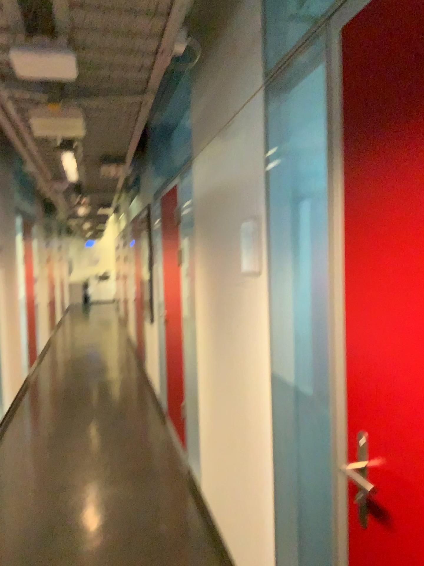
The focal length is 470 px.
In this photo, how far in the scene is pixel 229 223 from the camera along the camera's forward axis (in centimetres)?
214

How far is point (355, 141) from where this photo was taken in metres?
1.10

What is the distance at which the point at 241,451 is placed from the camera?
2.11m

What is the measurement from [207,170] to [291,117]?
3.13 ft

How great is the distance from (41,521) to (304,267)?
7.50 feet

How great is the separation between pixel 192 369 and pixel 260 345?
1464mm

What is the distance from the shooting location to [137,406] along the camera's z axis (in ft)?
16.0

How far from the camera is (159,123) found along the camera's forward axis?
491 centimetres

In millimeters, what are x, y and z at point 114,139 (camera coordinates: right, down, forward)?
(-610, -870, 2982)

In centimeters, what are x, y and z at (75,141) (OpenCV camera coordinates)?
(-82, -82, 284)

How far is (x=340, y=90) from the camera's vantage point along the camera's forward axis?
1.16 metres

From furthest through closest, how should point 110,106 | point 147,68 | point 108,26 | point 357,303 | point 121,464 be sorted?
point 121,464, point 110,106, point 147,68, point 108,26, point 357,303

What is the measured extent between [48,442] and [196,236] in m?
2.35

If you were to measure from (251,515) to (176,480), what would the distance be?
1388 mm

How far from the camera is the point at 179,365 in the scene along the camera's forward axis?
380cm

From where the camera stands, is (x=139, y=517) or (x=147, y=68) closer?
(x=147, y=68)

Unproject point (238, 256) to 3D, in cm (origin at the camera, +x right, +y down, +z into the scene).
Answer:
(12, -9, 201)

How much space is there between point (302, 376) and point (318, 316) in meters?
0.22

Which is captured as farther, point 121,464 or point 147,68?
point 121,464

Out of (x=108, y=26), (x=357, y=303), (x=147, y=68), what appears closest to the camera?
(x=357, y=303)

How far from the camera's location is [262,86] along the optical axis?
64.8 inches

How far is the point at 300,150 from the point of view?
163 centimetres
